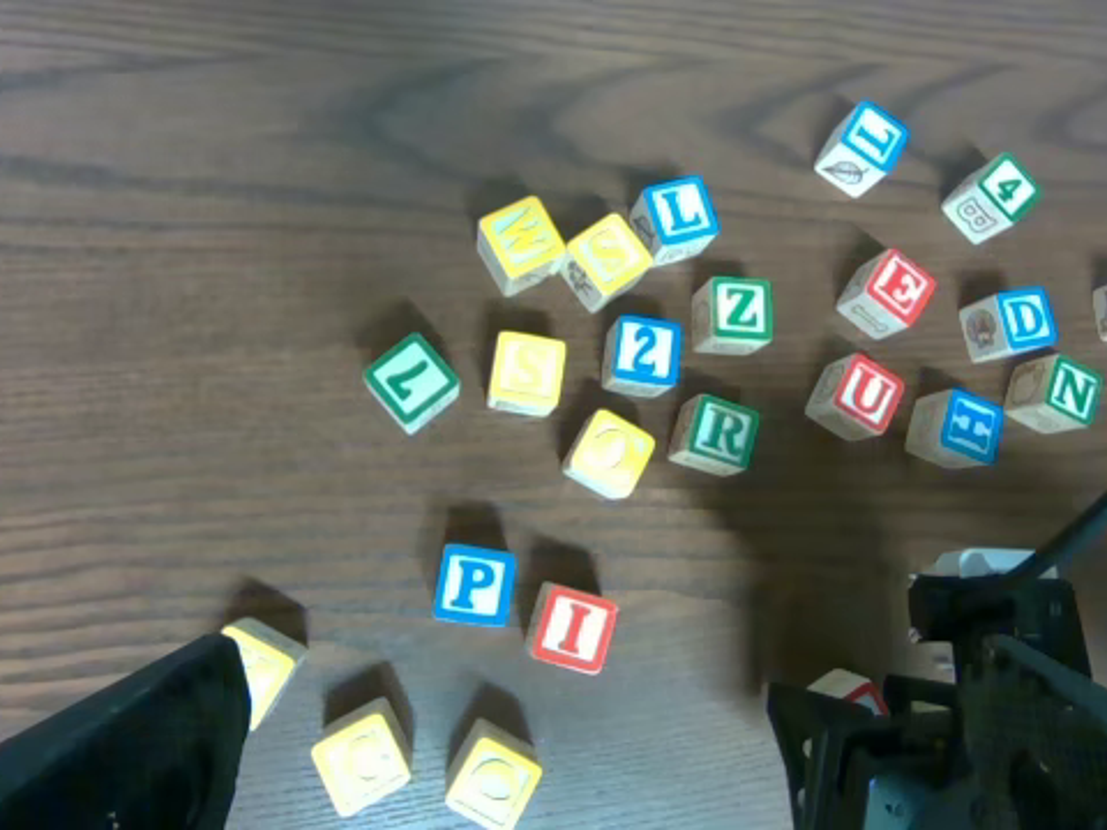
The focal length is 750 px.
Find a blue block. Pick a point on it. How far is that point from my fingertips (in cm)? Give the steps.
Where the fingertips would meet: at (590, 680), depth ≈ 9.5 cm
Blue block: at (478, 568), depth ≈ 31.1 cm
Forward = object depth − fingertip depth = 31.1 − 9.5 = 21.6 cm
Right of the fingertips ≈ -4.9 cm
Down from the fingertips ≈ 3.0 cm
Total distance = √(forward² + right² + down²) = √(21.6² + (-4.9)² + 3.0²) = 22.4 cm
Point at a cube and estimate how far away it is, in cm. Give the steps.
Position in the image: (990, 204)
Opposite edges: (972, 176), (1014, 225)
Apparent size = √((1014 − 972)² + (225 − 176)²) = 65 px
Real size ≈ 3.4 cm
Depth = focal length × real size / apparent size = 750 × 3.4 / 65 = 39.2 cm
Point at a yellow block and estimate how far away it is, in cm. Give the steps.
Position in the image: (358, 757)
Opposite edges: (323, 778), (401, 739)
Apparent size = √((401 − 323)² + (778 − 739)²) = 87 px
Real size ≈ 3.2 cm
Depth = focal length × real size / apparent size = 750 × 3.2 / 87 = 27.6 cm
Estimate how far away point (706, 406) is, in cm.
34.1
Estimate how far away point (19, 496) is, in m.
0.309
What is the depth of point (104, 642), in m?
0.307
